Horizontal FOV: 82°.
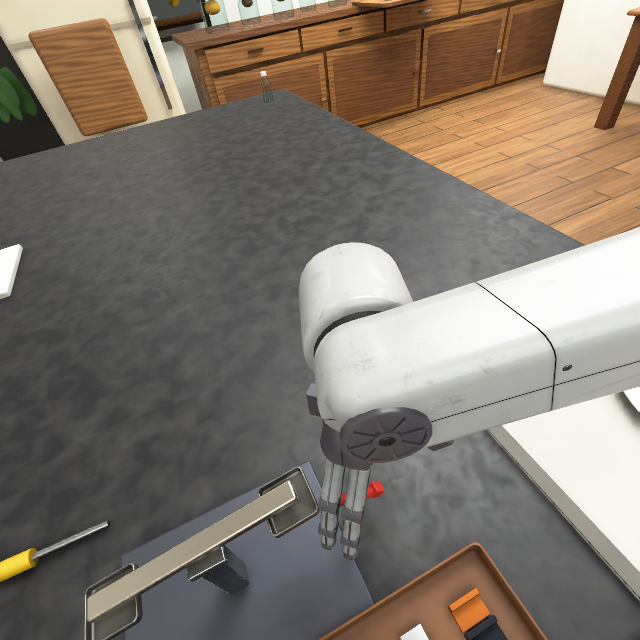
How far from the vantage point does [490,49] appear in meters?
3.520

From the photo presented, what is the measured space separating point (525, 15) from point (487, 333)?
15.567 ft

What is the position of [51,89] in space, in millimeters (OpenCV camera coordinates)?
(-1777, -1526, 2436)

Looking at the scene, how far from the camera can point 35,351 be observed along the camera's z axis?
0.755 metres

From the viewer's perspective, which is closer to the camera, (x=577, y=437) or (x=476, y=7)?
(x=577, y=437)

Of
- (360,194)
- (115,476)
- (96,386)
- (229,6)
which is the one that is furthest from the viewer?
(229,6)

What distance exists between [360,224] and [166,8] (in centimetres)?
376.9

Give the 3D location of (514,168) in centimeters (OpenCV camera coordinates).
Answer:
(136.6, -106.4, 258.5)

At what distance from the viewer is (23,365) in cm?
73.1

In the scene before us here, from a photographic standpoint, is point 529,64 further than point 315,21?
Yes

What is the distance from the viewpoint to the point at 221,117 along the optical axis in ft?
5.772

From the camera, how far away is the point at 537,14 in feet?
11.494

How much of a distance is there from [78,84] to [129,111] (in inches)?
11.51

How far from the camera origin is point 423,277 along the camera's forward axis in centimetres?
76.8

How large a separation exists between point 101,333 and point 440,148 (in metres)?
2.981

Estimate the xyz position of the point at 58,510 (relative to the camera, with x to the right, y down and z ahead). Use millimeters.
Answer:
(-367, 267, 517)

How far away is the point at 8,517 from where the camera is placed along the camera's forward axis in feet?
1.701

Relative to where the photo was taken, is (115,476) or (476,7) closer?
(115,476)

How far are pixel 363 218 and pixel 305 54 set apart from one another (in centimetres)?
271.6

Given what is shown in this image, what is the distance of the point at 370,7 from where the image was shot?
2881 mm

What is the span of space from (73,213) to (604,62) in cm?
419.3

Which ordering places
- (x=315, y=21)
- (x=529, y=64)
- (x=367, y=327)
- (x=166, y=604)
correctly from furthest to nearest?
(x=529, y=64) → (x=315, y=21) → (x=166, y=604) → (x=367, y=327)

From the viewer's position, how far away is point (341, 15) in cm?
283.1
